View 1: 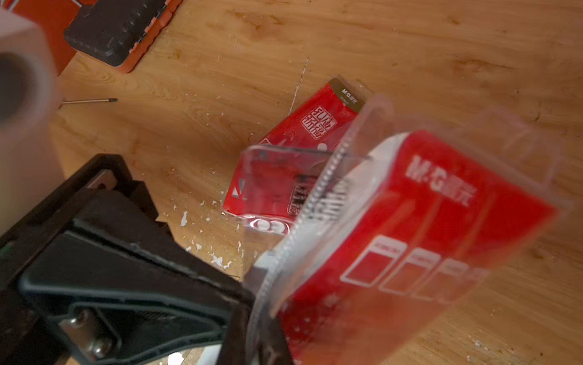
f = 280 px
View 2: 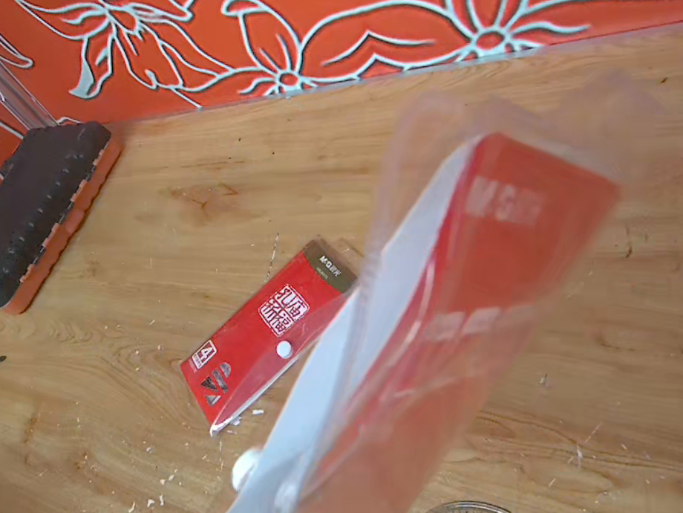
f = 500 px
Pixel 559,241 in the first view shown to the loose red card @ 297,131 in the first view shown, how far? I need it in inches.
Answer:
10.9 in
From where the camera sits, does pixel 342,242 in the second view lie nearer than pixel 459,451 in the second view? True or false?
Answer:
false
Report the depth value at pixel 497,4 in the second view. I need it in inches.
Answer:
19.6 in
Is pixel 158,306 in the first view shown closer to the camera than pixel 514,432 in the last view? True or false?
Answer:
true
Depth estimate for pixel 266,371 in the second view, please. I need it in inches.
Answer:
15.9 in
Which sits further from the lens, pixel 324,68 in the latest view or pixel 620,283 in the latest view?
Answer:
pixel 324,68 in the latest view
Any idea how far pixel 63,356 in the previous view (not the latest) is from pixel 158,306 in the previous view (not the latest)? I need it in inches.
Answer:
2.3 in
